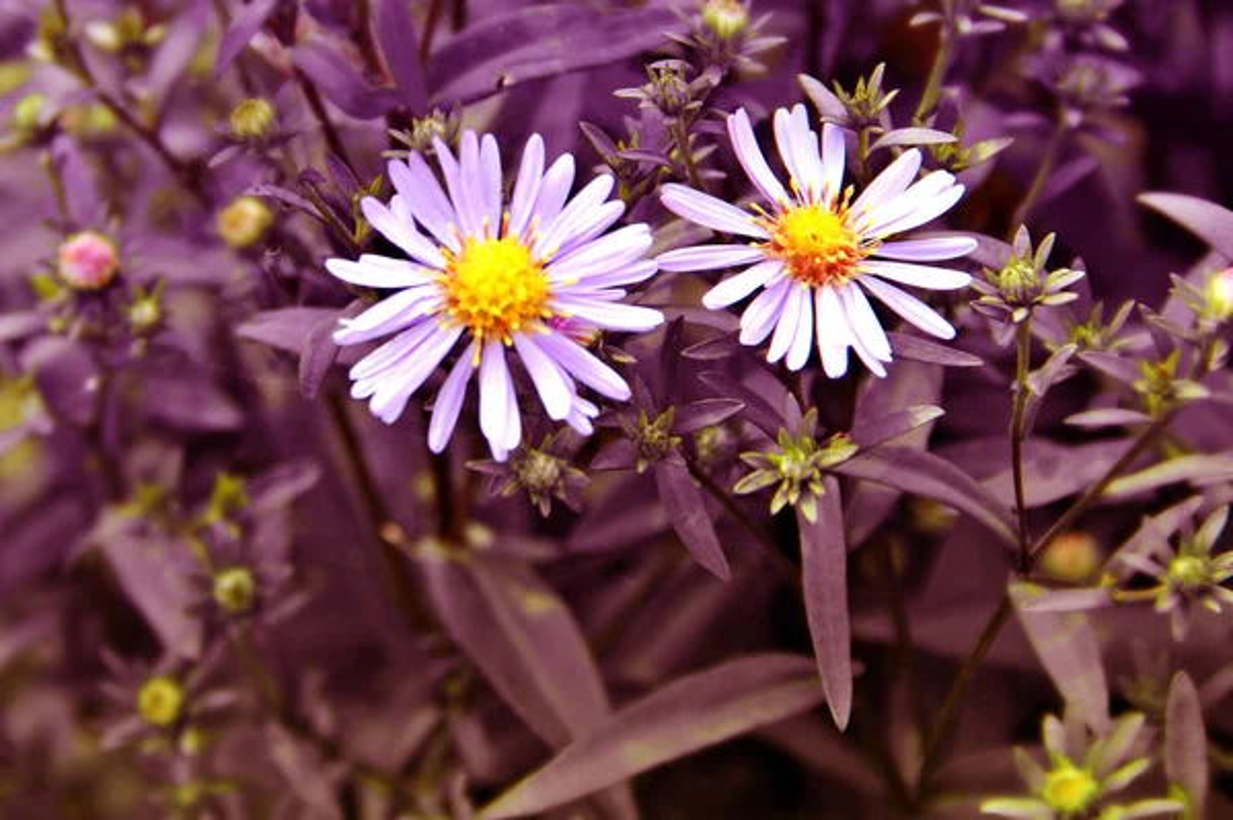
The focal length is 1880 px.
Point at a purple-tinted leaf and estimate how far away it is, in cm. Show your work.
Position in the image: (829, 601)
Edge pixels: (827, 479), (841, 728)
Apparent size = sqrt((841 - 827)**2 + (728 - 479)**2) = 249 px
Physical size ~ 2.4 cm
Depth = focal length * physical size / apparent size = 1880 * 2.4 / 249 = 18.1 cm
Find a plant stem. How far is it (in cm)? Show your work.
Position in the image: (1020, 428)
Edge pixels: (1020, 570), (1028, 311)
Apparent size = sqrt((1028 - 1020)**2 + (570 - 311)**2) = 259 px
Physical size ~ 2.4 cm
Depth = focal length * physical size / apparent size = 1880 * 2.4 / 259 = 17.4 cm
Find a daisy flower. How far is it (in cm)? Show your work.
Position in the image: (494, 288)
Edge pixels: (354, 375), (621, 210)
Apparent size = sqrt((621 - 354)**2 + (375 - 210)**2) = 314 px
Physical size ~ 3.0 cm
Depth = focal length * physical size / apparent size = 1880 * 3.0 / 314 = 18.0 cm
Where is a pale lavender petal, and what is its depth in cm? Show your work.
Position in the image: (917, 274)
Edge pixels: (862, 266), (970, 282)
Apparent size = sqrt((970 - 862)**2 + (282 - 266)**2) = 109 px
Physical size ~ 1.1 cm
Depth = focal length * physical size / apparent size = 1880 * 1.1 / 109 = 19.0 cm
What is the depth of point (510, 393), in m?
0.177
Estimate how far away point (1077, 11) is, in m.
0.212
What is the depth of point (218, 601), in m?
0.216
